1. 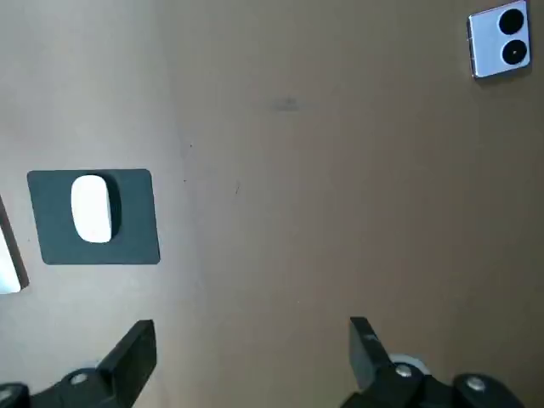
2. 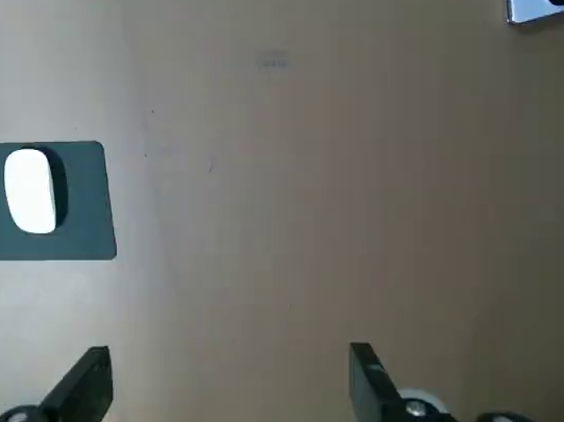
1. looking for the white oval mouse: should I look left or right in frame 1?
Left.
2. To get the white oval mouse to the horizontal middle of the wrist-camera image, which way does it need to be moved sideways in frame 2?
Right.
